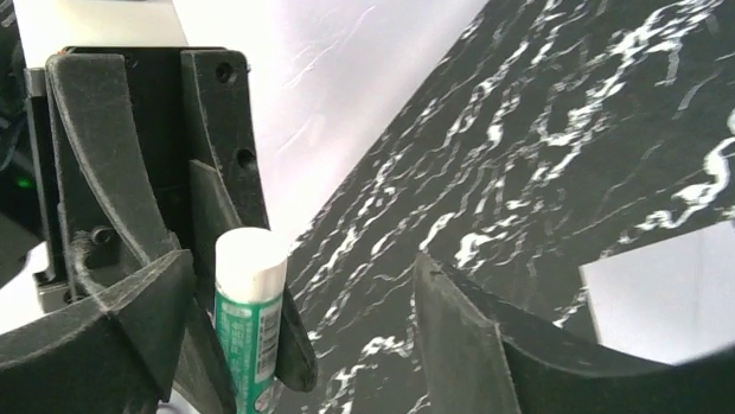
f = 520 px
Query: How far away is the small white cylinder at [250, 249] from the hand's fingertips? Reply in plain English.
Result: The distance from the fingertips to the small white cylinder at [250, 249] is 1.7 cm.
